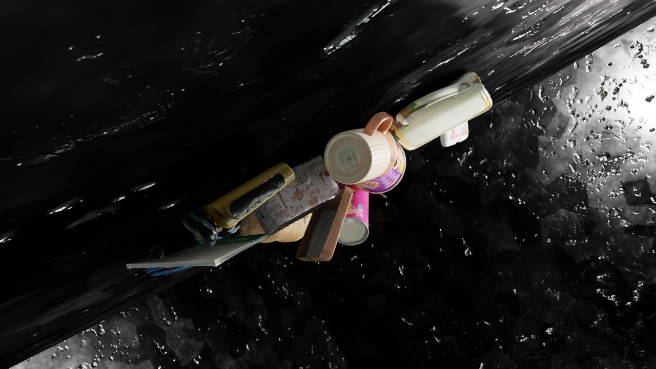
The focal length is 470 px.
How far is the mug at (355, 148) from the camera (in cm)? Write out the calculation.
Edge pixels: (327, 171), (393, 137)
True size parallel to the image plane ≈ 11.3 cm
Apparent size = √((393 - 327)² + (171 - 137)²) = 74 px
Depth = focal length · true size / apparent size = 470 · 11.3 / 74 = 71.8 cm
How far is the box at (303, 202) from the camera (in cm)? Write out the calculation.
Edge pixels: (322, 158), (260, 228)
True size parallel to the image plane ≈ 17.0 cm
Apparent size = √((322 - 260)² + (228 - 158)²) = 94 px
Depth = focal length · true size / apparent size = 470 · 17.0 / 94 = 85.0 cm
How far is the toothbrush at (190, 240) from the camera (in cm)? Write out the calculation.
Edge pixels: (150, 256), (221, 229)
True size parallel to the image plane ≈ 14.3 cm
Apparent size = √((221 - 150)² + (256 - 229)²) = 76 px
Depth = focal length · true size / apparent size = 470 · 14.3 / 76 = 88.4 cm
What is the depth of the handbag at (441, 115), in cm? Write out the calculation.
Edge pixels: (394, 136), (485, 88)
True size parallel to the image plane ≈ 16.7 cm
Apparent size = √((485 - 394)² + (136 - 88)²) = 103 px
Depth = focal length · true size / apparent size = 470 · 16.7 / 103 = 76.2 cm
